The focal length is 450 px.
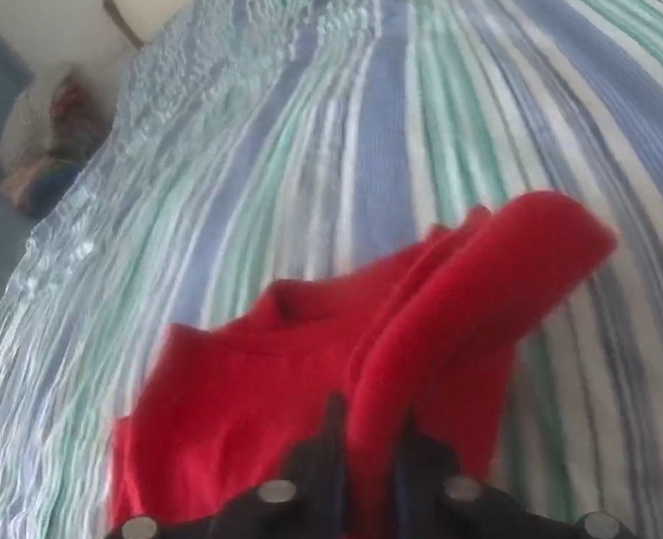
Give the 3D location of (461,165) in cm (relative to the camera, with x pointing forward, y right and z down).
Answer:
(29.5, 8.8, -7.2)

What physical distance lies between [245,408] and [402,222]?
15.8 cm

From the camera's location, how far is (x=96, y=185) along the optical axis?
104.0 cm

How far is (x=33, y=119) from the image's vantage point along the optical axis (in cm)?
161.1

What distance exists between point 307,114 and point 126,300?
306 millimetres

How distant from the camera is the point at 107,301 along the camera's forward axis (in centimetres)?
52.4

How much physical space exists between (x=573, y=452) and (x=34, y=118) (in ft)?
7.136

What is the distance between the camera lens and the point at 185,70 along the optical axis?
1188 millimetres

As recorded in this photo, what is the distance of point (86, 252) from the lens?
2.347ft

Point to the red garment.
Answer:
[432,356]

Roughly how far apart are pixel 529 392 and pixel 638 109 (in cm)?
20.5

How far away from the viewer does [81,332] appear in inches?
20.73

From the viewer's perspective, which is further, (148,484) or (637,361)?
(148,484)

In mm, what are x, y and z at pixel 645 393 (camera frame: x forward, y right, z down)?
(153, 133, 52)

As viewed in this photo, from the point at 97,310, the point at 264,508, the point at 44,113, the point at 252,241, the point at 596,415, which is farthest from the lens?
the point at 44,113

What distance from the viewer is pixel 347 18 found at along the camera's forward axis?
760mm

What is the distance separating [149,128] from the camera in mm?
1076

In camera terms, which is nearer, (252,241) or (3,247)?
(252,241)
